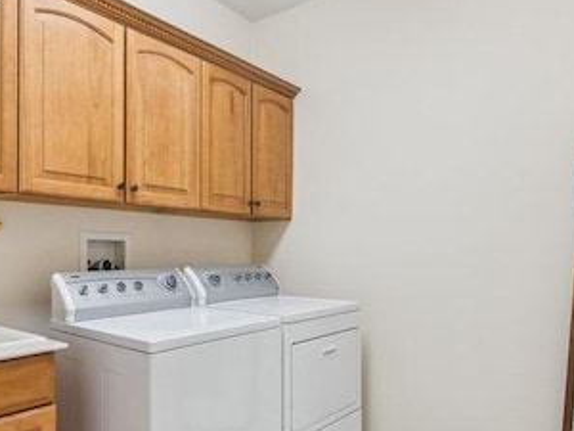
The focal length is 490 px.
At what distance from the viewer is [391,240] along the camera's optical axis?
261 cm

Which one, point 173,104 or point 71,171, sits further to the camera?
point 173,104

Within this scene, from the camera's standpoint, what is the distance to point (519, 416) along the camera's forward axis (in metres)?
2.26

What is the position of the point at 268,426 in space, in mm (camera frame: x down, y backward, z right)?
(821, -1834, -80)

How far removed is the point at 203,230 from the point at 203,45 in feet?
3.21

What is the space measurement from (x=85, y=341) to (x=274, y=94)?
1.79m

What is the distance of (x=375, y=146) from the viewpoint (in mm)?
2699

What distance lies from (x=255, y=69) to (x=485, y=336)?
1.73 meters

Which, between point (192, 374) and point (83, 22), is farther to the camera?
point (83, 22)

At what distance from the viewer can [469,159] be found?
7.99ft

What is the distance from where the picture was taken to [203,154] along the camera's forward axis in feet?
7.62

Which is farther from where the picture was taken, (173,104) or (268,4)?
(268,4)

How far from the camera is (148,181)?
6.70ft

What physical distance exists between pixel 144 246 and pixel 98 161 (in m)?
0.66

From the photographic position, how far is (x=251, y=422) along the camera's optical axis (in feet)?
5.74

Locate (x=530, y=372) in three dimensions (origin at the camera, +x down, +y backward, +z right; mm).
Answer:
(700, -2258, 1043)

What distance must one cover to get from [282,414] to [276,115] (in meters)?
1.65

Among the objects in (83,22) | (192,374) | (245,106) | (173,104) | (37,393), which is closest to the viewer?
(37,393)

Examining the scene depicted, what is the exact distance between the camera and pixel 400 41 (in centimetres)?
266

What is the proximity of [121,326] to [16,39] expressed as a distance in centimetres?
103

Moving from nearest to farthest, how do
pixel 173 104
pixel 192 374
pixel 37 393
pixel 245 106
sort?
pixel 37 393 → pixel 192 374 → pixel 173 104 → pixel 245 106

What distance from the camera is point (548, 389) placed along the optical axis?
222 centimetres

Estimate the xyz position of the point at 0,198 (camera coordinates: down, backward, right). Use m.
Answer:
(-0.07, -1.74, -1.10)
